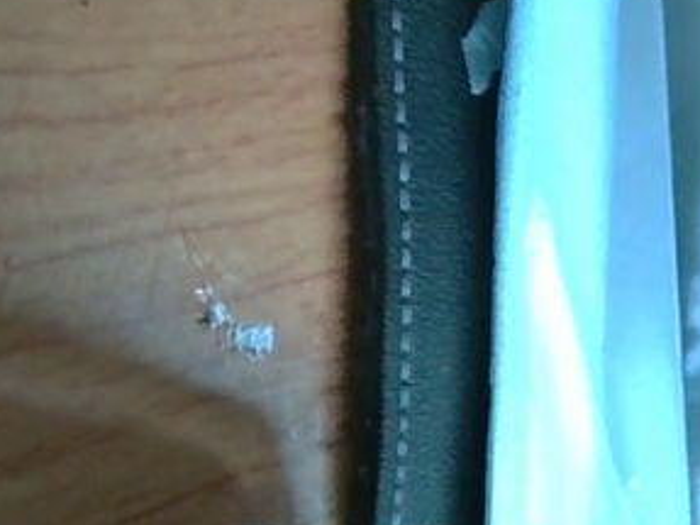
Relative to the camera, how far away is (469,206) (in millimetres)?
104

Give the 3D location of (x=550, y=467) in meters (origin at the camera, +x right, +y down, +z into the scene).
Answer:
(0.024, 0.025, 0.116)

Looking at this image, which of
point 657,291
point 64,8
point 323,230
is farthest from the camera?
point 657,291

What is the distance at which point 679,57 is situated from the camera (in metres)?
0.114

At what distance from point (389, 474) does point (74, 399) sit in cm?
3.9

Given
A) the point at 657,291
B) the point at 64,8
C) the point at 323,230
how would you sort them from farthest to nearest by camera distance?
the point at 657,291 > the point at 323,230 > the point at 64,8

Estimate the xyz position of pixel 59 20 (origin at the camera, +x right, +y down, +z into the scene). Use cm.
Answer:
(-2.3, -1.9, 7.3)

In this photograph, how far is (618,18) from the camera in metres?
0.107

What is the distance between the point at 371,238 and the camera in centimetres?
10.1

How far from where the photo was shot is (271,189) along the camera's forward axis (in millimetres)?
91

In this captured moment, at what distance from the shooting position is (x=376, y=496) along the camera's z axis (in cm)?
10.5

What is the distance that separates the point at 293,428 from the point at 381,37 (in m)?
0.040

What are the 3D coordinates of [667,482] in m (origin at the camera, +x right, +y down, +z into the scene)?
(0.043, 0.030, 0.132)

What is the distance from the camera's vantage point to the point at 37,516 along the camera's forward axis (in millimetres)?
80

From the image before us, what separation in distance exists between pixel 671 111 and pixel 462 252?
34 mm

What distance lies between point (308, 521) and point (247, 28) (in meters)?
0.052

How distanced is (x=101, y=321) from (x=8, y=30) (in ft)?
0.082

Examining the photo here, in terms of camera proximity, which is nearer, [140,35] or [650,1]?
[140,35]

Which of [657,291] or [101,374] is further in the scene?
[657,291]

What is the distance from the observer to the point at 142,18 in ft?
0.257

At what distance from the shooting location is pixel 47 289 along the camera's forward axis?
0.077 metres

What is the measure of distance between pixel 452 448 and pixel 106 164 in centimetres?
5.3

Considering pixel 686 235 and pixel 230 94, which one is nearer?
pixel 230 94
